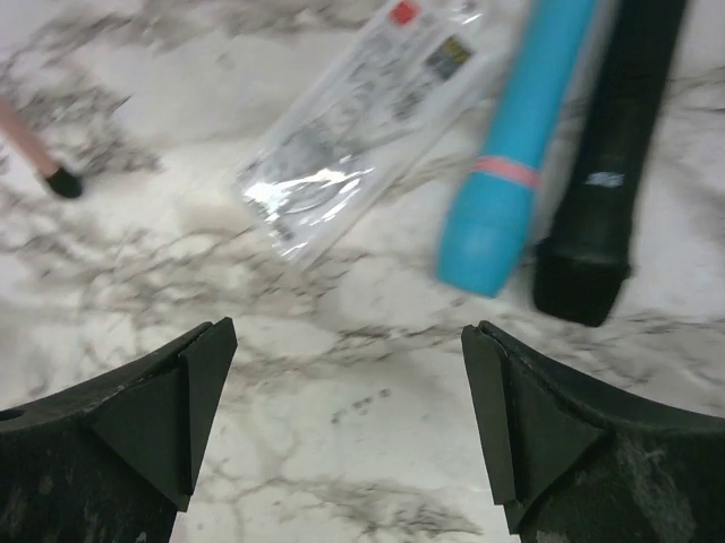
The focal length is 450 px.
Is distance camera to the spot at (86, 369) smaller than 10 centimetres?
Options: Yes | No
No
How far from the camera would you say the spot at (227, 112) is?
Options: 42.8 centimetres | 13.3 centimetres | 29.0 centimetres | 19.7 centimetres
29.0 centimetres
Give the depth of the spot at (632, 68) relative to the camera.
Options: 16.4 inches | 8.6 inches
8.6 inches
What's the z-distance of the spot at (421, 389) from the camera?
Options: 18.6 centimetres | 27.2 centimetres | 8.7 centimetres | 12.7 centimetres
27.2 centimetres
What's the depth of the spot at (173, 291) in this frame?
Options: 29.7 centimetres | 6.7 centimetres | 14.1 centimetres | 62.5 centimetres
29.7 centimetres
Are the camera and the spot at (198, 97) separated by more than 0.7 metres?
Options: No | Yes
No
